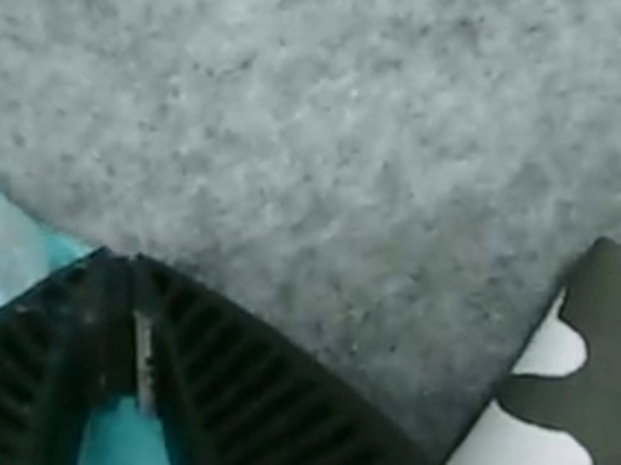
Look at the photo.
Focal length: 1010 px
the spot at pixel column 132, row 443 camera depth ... 12.3 centimeters
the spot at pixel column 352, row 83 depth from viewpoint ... 11.4 centimeters
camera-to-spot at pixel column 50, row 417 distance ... 10.0 centimeters
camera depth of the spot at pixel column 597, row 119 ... 12.0 centimeters
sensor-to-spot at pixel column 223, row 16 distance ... 10.9 centimeters
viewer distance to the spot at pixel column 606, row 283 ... 11.9 centimeters
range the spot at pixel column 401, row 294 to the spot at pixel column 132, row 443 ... 3.7 centimeters
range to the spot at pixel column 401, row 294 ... 12.6 centimeters
